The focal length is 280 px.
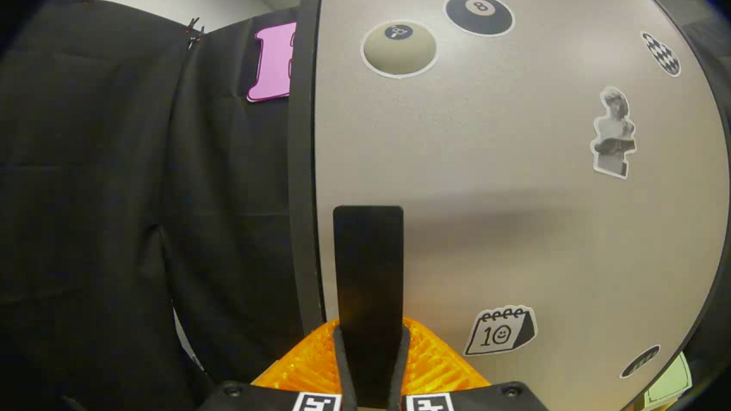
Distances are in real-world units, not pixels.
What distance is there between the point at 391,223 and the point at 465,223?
4.8 cm

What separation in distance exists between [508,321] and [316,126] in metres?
0.166

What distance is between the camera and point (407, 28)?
0.126m

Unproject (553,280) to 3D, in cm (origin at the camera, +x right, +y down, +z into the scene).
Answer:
(10.6, 4.9, 12.2)

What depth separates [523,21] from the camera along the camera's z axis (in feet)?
0.363

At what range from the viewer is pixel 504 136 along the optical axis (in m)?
0.122

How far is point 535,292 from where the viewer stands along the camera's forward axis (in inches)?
4.92

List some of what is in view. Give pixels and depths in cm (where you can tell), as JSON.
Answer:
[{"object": "handle", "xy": [368, 278], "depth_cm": 10.7}, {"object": "door", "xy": [510, 213], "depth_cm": 12.5}, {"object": "bust", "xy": [613, 133]}, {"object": "beige ball", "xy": [399, 48], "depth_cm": 12.8}, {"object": "eight ball", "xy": [479, 14], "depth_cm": 11.7}, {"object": "calendar", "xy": [502, 330], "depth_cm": 13.0}]

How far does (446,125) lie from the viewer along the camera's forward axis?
5.01 inches

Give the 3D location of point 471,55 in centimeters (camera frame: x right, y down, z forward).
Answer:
(5.8, -9.5, 12.1)

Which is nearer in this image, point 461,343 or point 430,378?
point 430,378

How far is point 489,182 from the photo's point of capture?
4.95 inches

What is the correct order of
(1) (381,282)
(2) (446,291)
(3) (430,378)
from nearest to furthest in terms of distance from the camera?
(3) (430,378), (1) (381,282), (2) (446,291)

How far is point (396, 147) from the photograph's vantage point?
0.133 m

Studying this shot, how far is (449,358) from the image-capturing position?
88mm

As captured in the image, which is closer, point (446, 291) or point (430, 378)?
point (430, 378)

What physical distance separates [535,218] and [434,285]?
67 mm

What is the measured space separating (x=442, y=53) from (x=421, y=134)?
0.057 m
